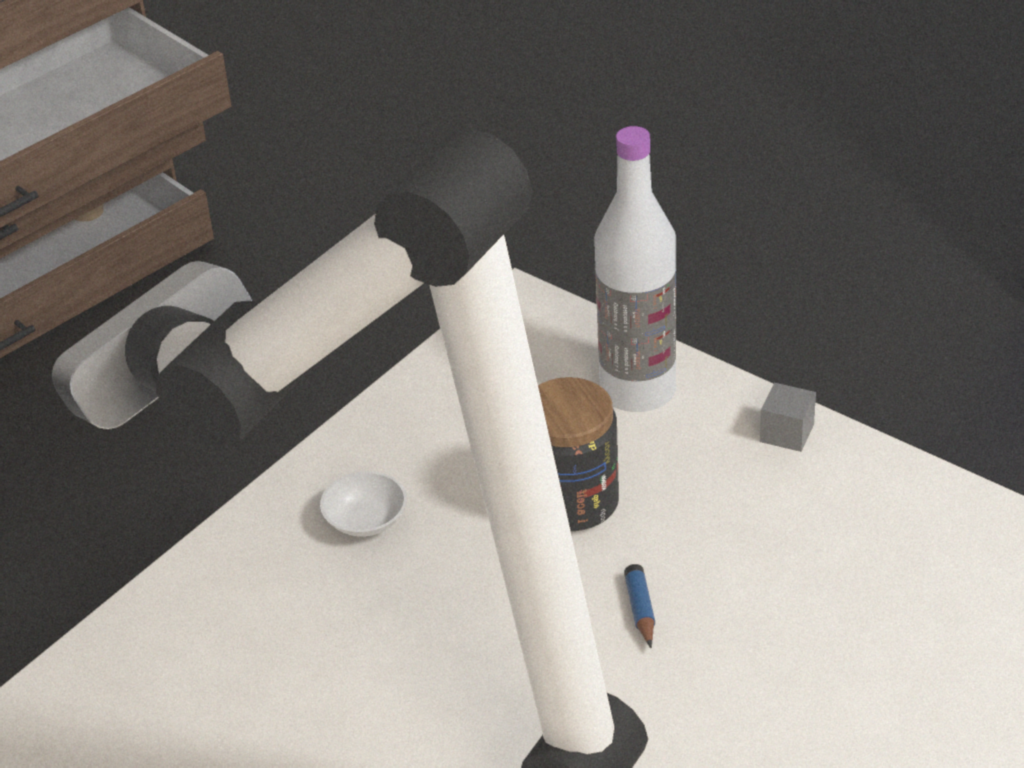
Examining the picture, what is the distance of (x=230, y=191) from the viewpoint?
3.49 metres

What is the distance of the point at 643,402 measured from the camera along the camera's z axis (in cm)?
212.2

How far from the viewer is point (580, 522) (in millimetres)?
1995

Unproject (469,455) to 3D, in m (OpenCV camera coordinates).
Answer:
(-0.041, 0.069, 2.096)

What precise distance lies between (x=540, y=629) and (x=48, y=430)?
165.6 cm

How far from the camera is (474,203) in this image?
1352 mm

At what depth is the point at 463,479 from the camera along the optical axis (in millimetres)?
2070

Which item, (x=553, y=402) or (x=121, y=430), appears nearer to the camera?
(x=553, y=402)

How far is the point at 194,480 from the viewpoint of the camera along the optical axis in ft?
9.78

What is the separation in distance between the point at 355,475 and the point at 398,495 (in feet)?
0.15

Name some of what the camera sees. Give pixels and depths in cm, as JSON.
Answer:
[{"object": "jar", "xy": [583, 448], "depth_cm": 194.1}, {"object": "marker", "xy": [640, 601], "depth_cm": 191.4}]

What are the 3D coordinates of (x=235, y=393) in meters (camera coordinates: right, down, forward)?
(-0.182, 0.006, 1.430)

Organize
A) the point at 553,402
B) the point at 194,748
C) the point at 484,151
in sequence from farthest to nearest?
the point at 553,402
the point at 194,748
the point at 484,151

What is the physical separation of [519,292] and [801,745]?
0.66m

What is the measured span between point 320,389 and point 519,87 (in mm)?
814

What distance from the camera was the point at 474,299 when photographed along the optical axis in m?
1.40

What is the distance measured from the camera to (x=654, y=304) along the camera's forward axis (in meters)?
2.05

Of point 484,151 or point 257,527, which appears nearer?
point 484,151
